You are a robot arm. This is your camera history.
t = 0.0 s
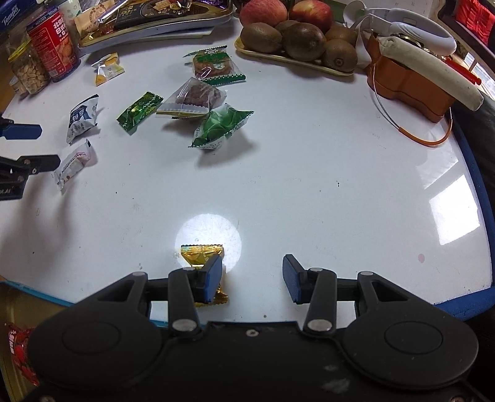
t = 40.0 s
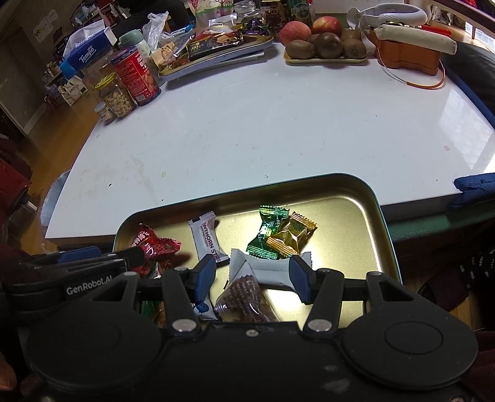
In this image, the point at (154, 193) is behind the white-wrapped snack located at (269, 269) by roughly one hundred twenty-six millimetres.
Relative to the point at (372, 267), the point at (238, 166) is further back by one hundred twenty-one millimetres.
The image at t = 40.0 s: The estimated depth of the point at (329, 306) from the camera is sixty-six millimetres.
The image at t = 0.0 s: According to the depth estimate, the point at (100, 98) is two hundred sixty-two millimetres from the camera.
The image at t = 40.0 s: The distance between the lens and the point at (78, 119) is one thousand seven hundred three millimetres.
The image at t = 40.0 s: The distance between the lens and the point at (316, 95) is three hundred sixty-six millimetres.
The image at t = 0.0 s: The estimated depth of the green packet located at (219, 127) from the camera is two hundred four millimetres.
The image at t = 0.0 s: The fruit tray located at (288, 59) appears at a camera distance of two hundred eighty-four millimetres.
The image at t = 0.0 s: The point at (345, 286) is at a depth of eighty-eight millimetres.
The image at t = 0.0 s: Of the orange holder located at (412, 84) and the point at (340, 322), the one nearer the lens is the point at (340, 322).
